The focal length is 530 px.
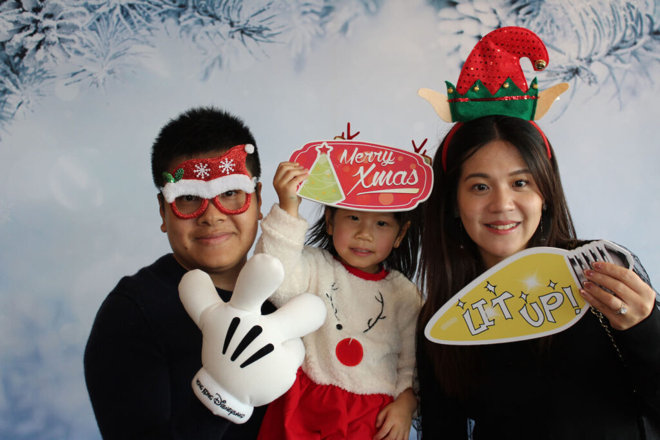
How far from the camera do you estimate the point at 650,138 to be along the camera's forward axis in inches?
100

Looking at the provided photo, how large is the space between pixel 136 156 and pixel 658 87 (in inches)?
96.8

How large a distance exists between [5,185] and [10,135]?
0.22m

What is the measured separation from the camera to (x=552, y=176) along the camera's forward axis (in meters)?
1.28

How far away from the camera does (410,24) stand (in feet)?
8.10

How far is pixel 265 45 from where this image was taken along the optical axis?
7.86 ft

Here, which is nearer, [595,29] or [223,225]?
[223,225]

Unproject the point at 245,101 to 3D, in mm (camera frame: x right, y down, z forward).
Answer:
(-377, -531, 2375)

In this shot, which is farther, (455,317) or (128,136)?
(128,136)

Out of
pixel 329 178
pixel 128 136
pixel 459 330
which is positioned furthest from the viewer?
pixel 128 136

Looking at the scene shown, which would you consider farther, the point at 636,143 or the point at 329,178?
the point at 636,143

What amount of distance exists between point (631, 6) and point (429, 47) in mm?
1007

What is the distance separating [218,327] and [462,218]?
0.64 m

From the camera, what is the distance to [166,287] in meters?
1.24

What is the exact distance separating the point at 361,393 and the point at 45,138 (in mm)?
1796

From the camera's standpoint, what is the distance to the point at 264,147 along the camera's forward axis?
7.81 feet

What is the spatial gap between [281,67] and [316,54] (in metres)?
0.17

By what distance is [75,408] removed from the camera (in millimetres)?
2236

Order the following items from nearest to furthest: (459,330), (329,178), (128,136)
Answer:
(459,330) → (329,178) → (128,136)

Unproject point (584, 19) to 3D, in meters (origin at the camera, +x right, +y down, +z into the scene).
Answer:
(1.21, -0.95, 2.52)

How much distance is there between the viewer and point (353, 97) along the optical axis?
2438 millimetres

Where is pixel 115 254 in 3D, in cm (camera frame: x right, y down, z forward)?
(-92, 15, 229)

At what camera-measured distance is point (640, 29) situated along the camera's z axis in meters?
2.54
